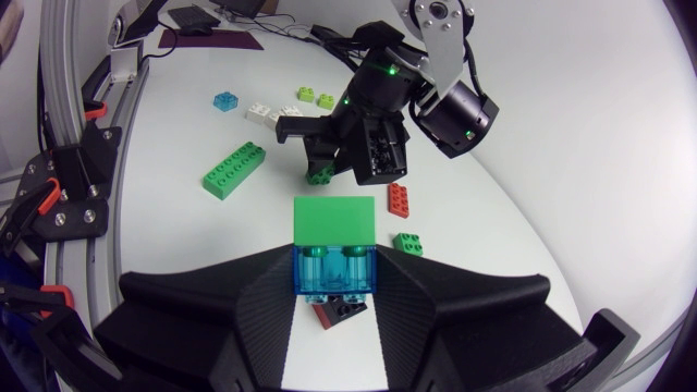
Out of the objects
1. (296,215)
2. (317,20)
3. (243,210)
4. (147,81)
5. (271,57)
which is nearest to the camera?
(296,215)

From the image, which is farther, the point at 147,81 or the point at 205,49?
the point at 205,49

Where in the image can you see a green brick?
[335, 221]

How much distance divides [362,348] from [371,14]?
1.262 metres

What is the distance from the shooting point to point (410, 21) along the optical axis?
0.157 metres

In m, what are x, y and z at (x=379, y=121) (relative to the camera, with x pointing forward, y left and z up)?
(0.215, -0.036, 0.056)

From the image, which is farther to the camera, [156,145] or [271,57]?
[271,57]

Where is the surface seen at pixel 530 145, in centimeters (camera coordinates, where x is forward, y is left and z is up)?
(57.4, -57.6, 11.5)

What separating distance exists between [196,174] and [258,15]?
1.360 m

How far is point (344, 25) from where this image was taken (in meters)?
1.153

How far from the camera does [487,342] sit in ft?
0.100

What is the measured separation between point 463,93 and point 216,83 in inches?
18.45

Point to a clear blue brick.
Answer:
(335,273)

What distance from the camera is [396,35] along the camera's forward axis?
0.172 meters

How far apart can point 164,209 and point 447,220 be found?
1.413 feet

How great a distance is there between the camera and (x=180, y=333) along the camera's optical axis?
1.21 inches

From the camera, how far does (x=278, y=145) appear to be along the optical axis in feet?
1.239

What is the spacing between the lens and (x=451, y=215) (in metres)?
0.429

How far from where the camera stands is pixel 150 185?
0.766 feet
